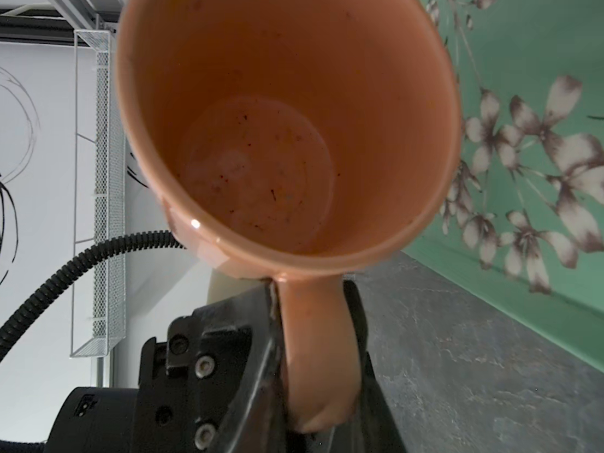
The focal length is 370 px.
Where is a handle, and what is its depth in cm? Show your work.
Location: (320, 365)
Opposite edges: (285, 356), (357, 352)
Span in pixels = √((357 - 285)² + (356 - 352)²) = 72 px
True span ≈ 1.6 cm
Depth = focal length × true span / span in pixels = 370 × 1.6 / 72 = 8.2 cm
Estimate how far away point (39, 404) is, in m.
0.584
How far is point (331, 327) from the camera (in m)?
0.082
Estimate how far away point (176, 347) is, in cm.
15.2
